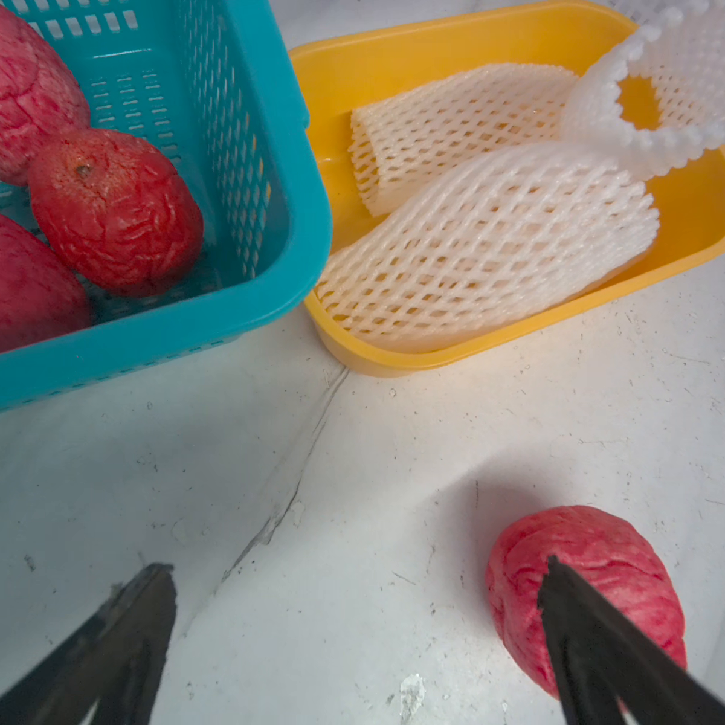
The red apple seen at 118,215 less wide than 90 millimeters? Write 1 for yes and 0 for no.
1
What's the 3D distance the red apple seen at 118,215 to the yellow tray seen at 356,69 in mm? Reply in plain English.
Just about 140 millimeters.
